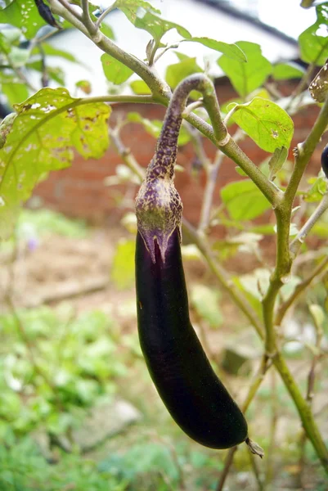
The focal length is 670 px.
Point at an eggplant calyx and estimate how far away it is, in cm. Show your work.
Position in the image: (158, 213)
Opposite edges: (154, 263), (159, 177)
Size in pixels = sqrt((159 - 154)**2 + (263 - 177)**2) = 86 px
Physical size ~ 5.4 cm
Distance from the camera = focal length * physical size / size in pixels = 670 * 5.4 / 86 = 42.1 cm
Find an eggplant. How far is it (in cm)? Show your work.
Position in the image: (172, 303)
Opposite edges: (175, 90), (201, 443)
Size in pixels = sqrt((201 - 175)**2 + (443 - 90)**2) = 354 px
Physical size ~ 23.4 cm
Distance from the camera = focal length * physical size / size in pixels = 670 * 23.4 / 354 = 44.3 cm
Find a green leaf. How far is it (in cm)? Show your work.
Position in the image: (155, 24)
Opposite edges: (115, 3), (190, 37)
Size in pixels = sqrt((190 - 115)**2 + (37 - 3)**2) = 82 px
Physical size ~ 5.7 cm
Distance from the camera = focal length * physical size / size in pixels = 670 * 5.7 / 82 = 46.6 cm
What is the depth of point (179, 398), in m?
0.45
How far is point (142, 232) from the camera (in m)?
0.44
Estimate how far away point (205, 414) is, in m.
0.46
